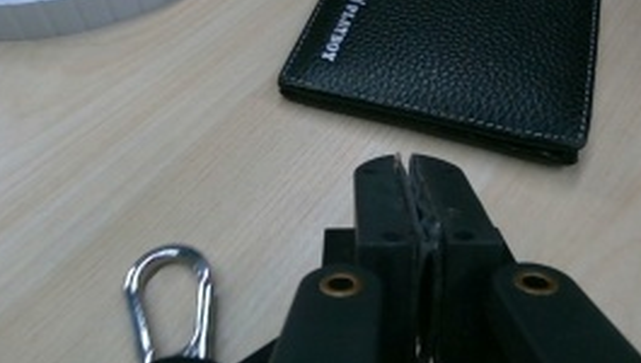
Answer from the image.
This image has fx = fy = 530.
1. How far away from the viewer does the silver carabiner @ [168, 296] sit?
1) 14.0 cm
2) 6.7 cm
1) 14.0 cm
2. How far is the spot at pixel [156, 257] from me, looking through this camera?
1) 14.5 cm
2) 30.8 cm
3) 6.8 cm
1) 14.5 cm
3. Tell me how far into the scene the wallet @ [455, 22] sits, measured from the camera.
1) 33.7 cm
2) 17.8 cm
2) 17.8 cm
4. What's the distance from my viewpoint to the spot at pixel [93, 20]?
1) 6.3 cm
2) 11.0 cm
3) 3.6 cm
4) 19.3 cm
4) 19.3 cm
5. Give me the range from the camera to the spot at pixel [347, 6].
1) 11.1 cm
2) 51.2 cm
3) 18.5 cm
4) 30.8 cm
3) 18.5 cm
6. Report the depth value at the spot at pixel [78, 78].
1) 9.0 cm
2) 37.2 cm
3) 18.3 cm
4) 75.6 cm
3) 18.3 cm
